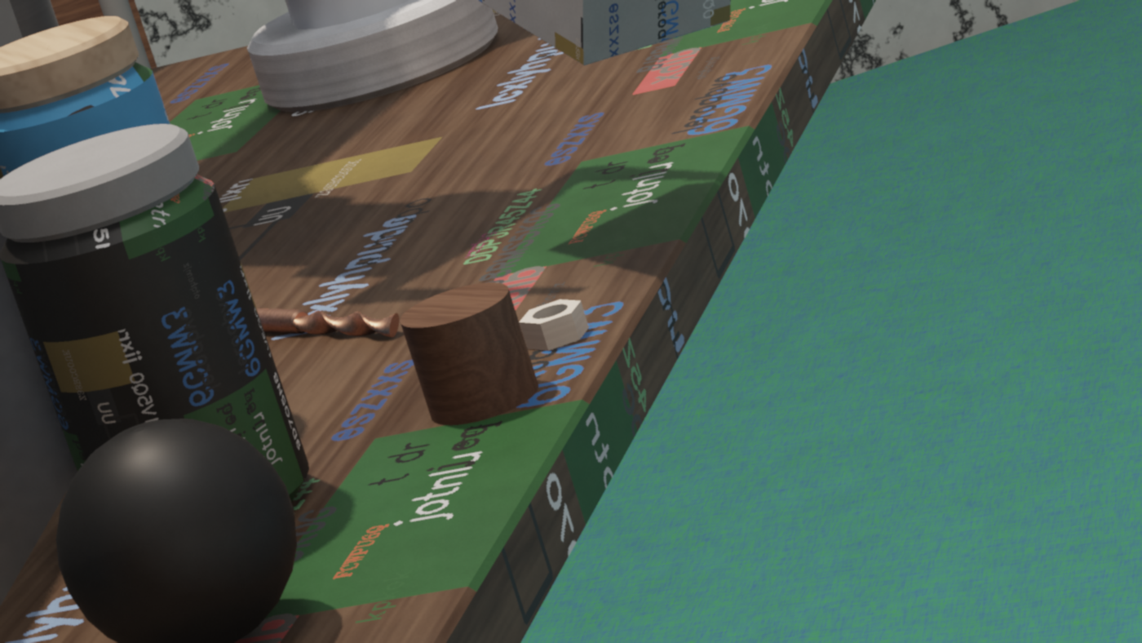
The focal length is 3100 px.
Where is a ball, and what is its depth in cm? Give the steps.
Location: (176, 535)
Edge pixels: (57, 530), (295, 530)
Size in pixels = 295 - 57 = 238 px
Physical size: about 6.5 cm
Distance = focal length * physical size / size in pixels = 3100 * 6.5 / 238 = 84.7 cm
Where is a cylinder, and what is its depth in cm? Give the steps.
Location: (469, 353)
Edge pixels: (416, 371), (523, 336)
Size in pixels = sqrt((523 - 416)^2 + (371 - 336)^2) = 113 px
Physical size: about 3.6 cm
Distance = focal length * physical size / size in pixels = 3100 * 3.6 / 113 = 98.8 cm
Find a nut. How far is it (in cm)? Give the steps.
Location: (554, 325)
Edge pixels: (524, 335), (584, 315)
Size in pixels = sqrt((584 - 524)^2 + (335 - 315)^2) = 63 px
Physical size: about 2.1 cm
Distance = focal length * physical size / size in pixels = 3100 * 2.1 / 63 = 103.3 cm
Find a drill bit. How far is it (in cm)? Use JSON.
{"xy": [325, 323], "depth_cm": 113.2}
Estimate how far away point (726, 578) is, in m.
2.986
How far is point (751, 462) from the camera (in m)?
3.262
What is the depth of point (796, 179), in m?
4.227
